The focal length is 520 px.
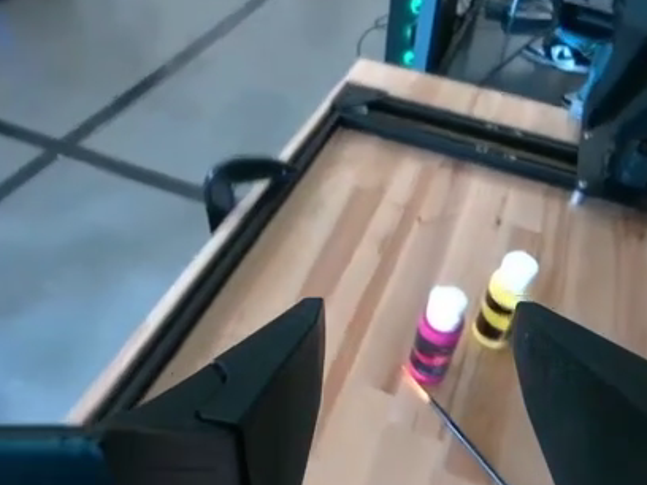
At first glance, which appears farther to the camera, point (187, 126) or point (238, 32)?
point (238, 32)

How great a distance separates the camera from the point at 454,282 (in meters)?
0.50

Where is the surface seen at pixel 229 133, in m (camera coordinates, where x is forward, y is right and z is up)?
(2.112, -0.373, 0.436)

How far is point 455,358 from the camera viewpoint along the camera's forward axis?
44.0 cm

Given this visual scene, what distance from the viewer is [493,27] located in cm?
248.9

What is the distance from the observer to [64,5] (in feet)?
9.36

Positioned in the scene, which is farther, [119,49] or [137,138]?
[119,49]

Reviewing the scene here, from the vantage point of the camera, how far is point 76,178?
1.91 m

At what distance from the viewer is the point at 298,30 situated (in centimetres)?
275.1

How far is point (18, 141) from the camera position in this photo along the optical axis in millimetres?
2051

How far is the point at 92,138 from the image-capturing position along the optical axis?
207.7cm

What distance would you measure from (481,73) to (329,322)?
78.95 inches

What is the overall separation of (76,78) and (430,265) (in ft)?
7.63

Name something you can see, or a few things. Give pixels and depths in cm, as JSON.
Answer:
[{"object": "pink squeeze bottle", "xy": [440, 335], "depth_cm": 37.1}, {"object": "thin paintbrush", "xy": [478, 454], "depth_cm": 38.0}]

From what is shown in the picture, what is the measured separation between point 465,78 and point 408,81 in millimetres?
1518

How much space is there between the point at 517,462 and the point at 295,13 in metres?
2.93

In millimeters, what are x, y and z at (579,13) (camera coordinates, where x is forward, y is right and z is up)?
(295, 155, 139)

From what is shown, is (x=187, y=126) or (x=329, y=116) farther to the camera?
(x=187, y=126)
